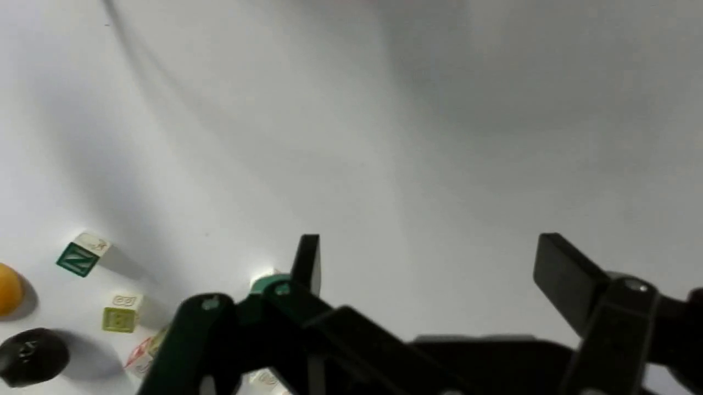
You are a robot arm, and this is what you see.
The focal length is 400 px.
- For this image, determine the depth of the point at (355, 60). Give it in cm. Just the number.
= 40.2
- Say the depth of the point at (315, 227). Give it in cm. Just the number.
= 45.8
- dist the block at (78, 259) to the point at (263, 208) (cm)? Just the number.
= 18.1
